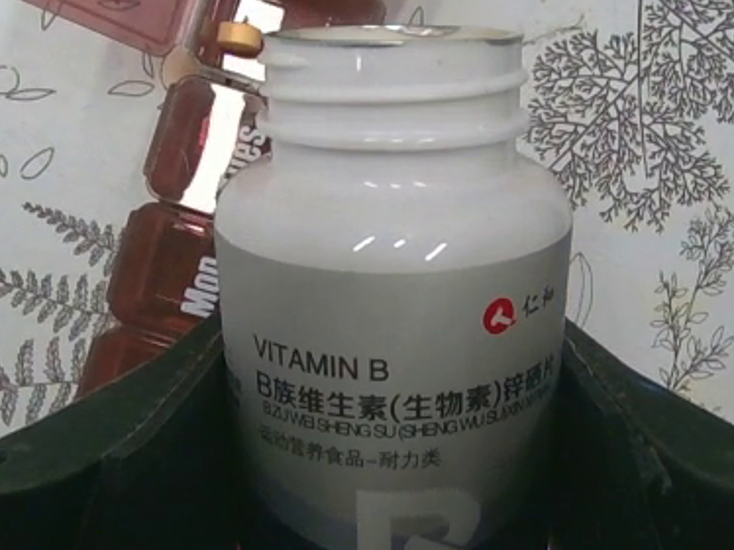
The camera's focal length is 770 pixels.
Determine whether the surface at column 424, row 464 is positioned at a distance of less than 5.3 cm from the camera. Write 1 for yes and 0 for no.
0
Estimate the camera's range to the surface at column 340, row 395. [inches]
around 4 in
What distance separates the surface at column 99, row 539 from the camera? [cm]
around 7 cm
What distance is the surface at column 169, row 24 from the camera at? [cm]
around 16 cm
